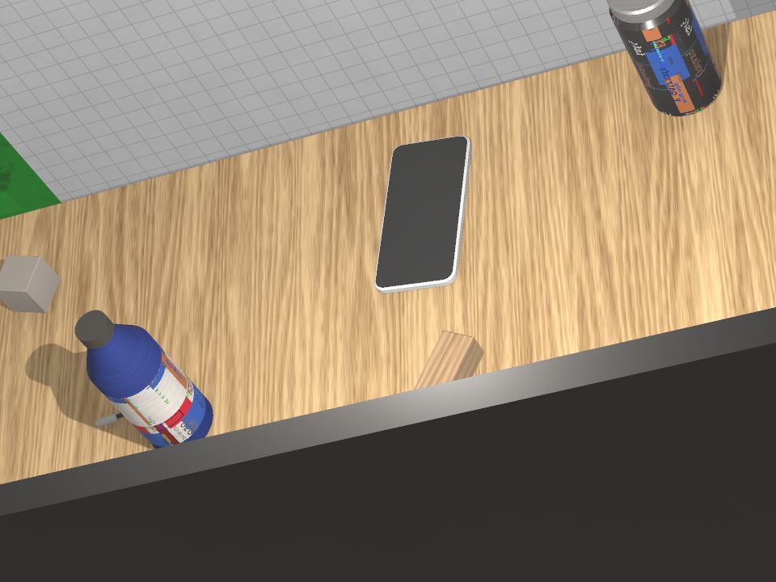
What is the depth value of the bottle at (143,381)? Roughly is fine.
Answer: 1.8 metres
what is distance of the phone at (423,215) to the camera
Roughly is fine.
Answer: 2.0 metres
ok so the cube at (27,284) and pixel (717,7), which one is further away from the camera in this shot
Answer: pixel (717,7)
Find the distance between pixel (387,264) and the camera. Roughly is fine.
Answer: 1.9 metres
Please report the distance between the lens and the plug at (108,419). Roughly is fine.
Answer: 2.0 metres
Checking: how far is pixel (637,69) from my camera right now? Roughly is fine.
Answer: 1.9 metres
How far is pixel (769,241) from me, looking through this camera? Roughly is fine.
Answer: 1.8 metres
